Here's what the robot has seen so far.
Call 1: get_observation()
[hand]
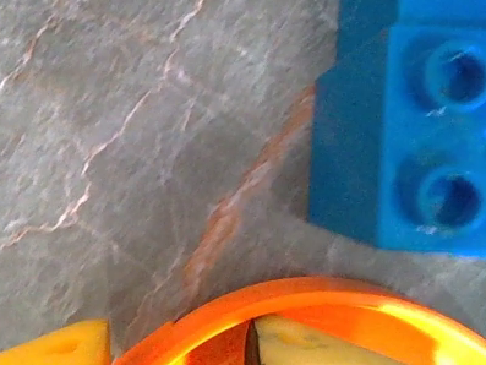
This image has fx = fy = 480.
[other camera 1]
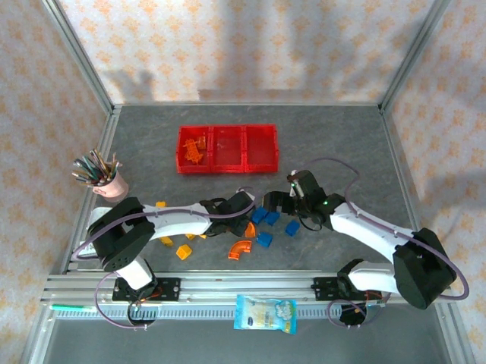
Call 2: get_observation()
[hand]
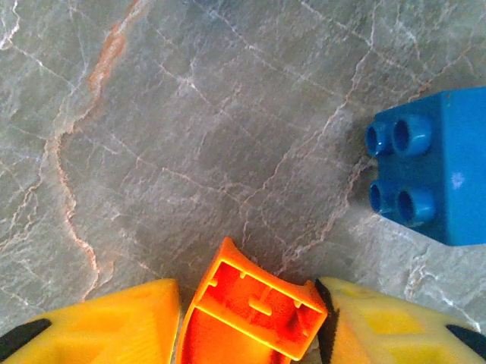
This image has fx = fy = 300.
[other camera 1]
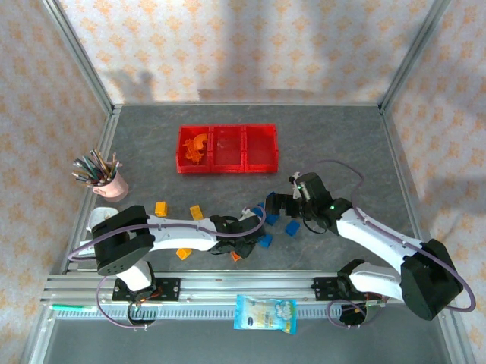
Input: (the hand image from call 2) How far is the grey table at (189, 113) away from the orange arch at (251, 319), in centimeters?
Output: 6.1 cm
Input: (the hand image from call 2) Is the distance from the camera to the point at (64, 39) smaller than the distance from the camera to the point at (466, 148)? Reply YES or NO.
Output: NO
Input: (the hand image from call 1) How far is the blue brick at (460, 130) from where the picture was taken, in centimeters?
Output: 6.9 cm
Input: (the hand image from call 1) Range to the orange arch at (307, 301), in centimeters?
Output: 9.4 cm
